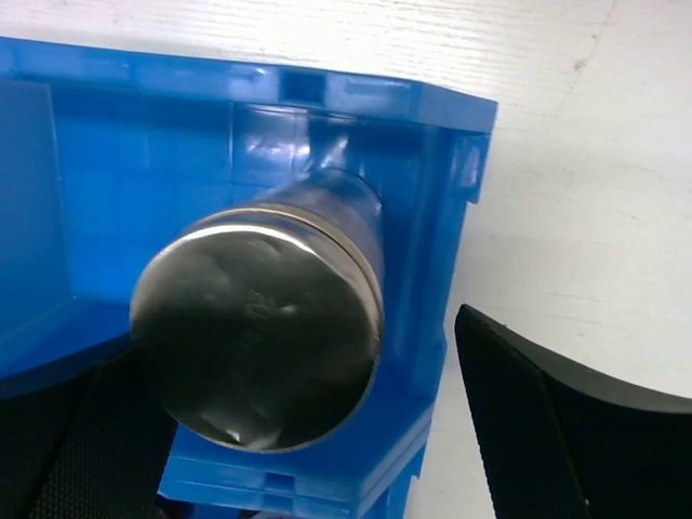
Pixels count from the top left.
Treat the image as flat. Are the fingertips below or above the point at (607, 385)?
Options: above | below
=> above
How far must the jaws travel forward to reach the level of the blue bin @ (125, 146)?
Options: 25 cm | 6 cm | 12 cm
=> 12 cm
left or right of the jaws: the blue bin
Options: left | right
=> left
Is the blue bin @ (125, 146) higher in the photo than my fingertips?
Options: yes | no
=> yes
